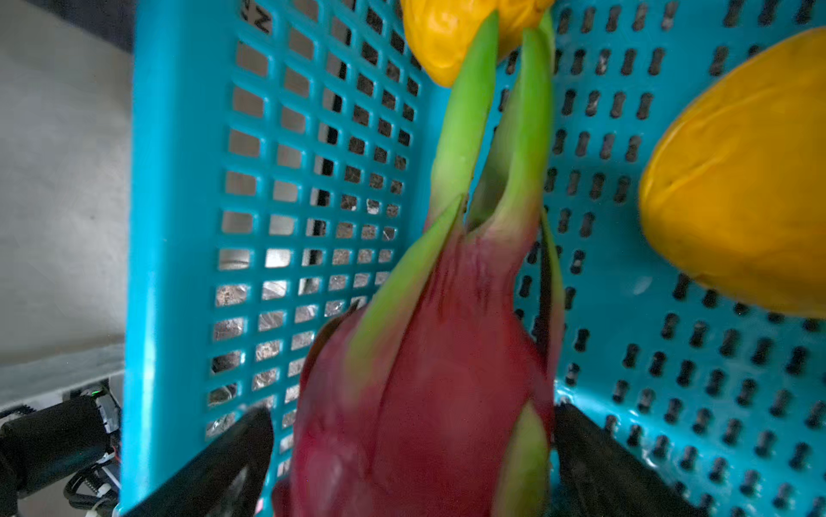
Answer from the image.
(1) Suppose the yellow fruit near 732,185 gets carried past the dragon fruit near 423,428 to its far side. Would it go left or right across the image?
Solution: left
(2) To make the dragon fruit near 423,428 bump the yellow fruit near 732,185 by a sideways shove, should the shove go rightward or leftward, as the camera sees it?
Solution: rightward
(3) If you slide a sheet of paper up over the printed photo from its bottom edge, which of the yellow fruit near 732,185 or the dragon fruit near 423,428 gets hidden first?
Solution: the dragon fruit
